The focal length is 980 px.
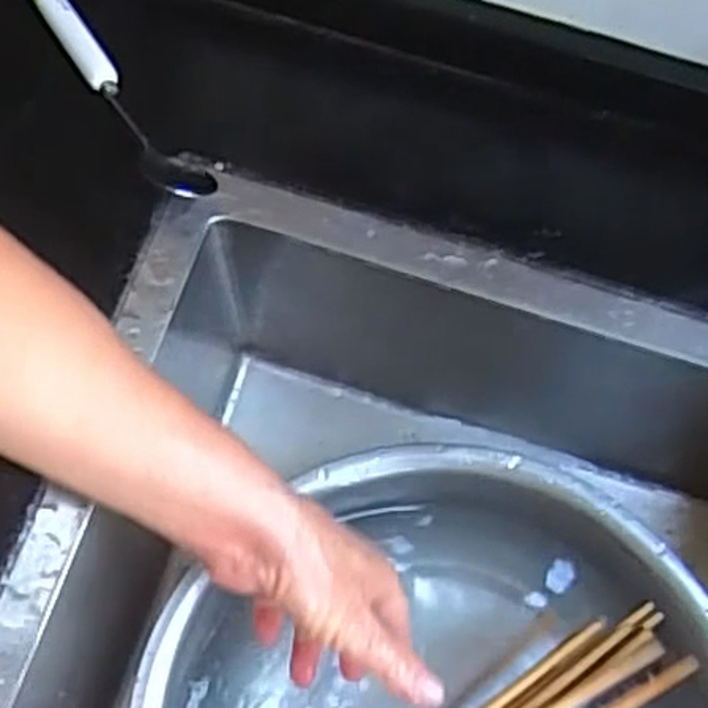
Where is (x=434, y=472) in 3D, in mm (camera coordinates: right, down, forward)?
(48, 71, 584)

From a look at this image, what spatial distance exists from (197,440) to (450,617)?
0.896 ft

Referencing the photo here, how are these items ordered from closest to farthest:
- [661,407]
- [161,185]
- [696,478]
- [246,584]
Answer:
[246,584] < [161,185] < [661,407] < [696,478]

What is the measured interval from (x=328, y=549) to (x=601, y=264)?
0.232 metres

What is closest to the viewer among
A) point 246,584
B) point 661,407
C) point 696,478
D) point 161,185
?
point 246,584

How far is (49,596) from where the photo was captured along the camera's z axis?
17.39 inches

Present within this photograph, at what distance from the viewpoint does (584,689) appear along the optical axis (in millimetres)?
480

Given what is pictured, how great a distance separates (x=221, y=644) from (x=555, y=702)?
0.193 meters

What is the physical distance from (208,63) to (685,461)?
1.240 ft

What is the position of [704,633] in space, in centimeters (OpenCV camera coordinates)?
(19.7, 15.7, 54.6)

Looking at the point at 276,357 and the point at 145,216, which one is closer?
the point at 145,216

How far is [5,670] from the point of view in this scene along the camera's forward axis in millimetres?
429

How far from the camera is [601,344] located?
505 millimetres

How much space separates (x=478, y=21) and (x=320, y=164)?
12.2 cm

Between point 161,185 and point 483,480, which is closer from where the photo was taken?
point 161,185

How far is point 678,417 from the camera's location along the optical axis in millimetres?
554

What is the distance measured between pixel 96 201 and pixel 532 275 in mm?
222

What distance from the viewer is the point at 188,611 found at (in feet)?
1.809

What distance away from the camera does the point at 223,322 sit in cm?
64.1

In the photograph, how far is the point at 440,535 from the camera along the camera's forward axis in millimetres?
615

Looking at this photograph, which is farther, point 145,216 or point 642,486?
point 642,486

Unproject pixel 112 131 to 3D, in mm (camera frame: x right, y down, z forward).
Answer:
(-122, -112, 505)

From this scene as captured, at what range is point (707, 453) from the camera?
23.40 inches
